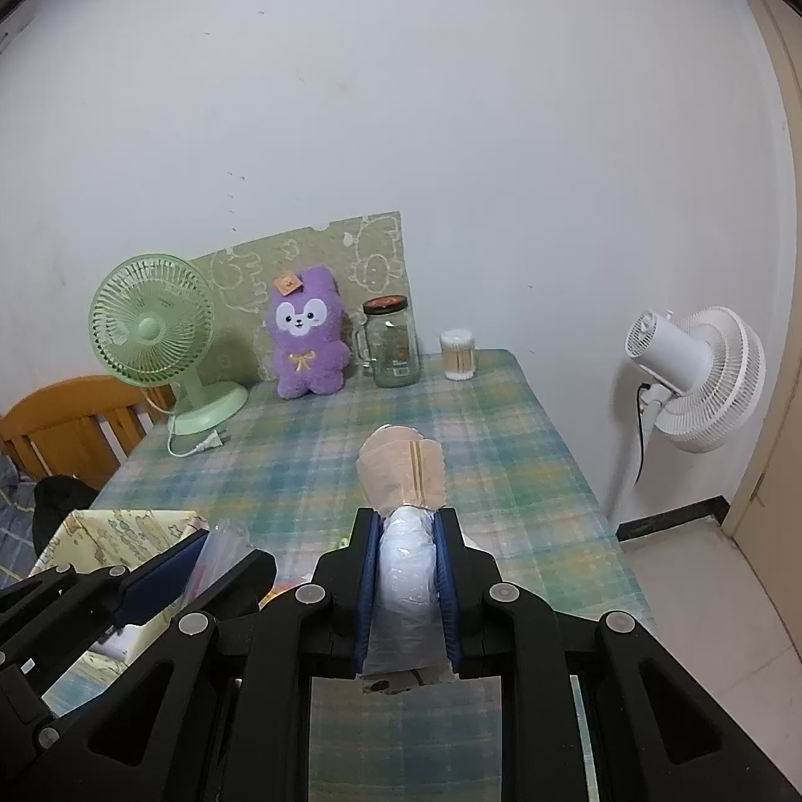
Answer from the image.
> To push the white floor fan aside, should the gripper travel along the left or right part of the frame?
right
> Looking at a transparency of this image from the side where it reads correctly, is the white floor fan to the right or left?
right
